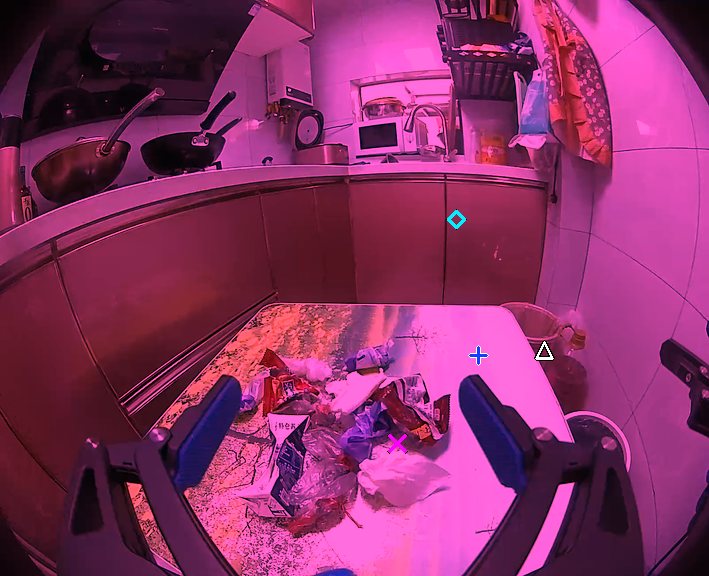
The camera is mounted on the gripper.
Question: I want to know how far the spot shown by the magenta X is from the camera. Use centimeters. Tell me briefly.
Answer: 28.6 cm, roughly.

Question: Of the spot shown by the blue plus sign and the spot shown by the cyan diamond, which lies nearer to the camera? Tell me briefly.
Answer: Should be the spot shown by the blue plus sign.

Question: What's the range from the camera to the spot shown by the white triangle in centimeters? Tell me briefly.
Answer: Around 71.1 cm.

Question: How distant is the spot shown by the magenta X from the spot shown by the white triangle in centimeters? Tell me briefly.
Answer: About 71.6 cm apart.

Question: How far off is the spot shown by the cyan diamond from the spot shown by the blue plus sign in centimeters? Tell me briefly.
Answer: Around 82.5 cm, point to point.

